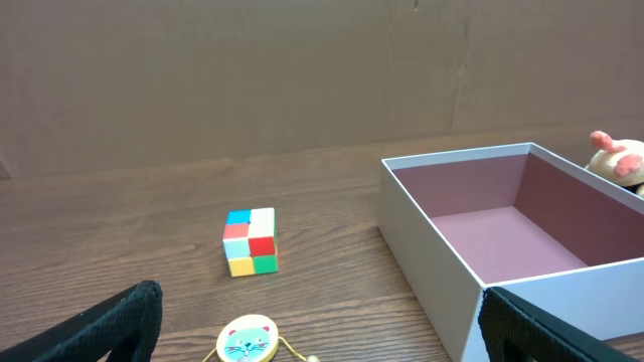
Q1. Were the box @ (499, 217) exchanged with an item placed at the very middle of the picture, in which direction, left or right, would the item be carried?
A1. Right

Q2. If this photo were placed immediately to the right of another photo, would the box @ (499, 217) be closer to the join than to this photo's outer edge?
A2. No

